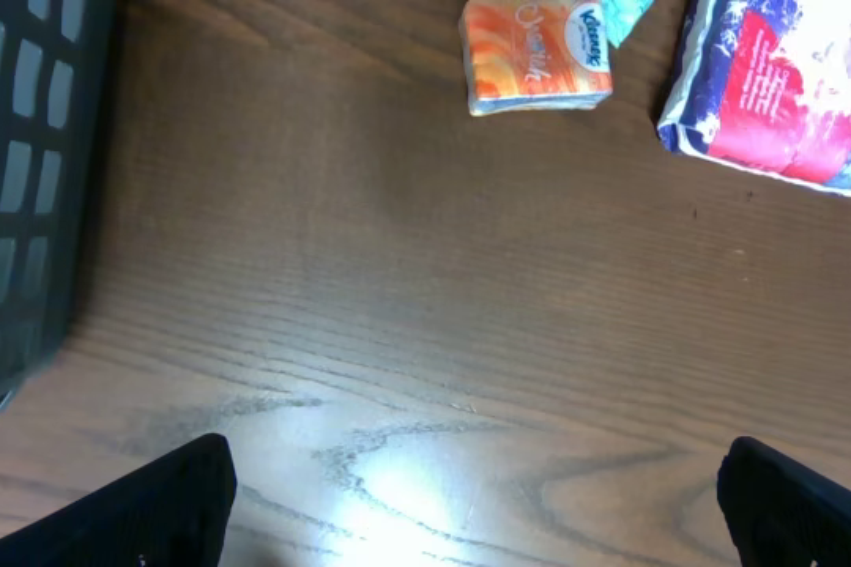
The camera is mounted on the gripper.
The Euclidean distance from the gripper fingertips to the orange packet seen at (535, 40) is 220 millimetres.
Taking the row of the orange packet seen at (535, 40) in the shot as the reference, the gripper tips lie below it.
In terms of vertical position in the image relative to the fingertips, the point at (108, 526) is further down.
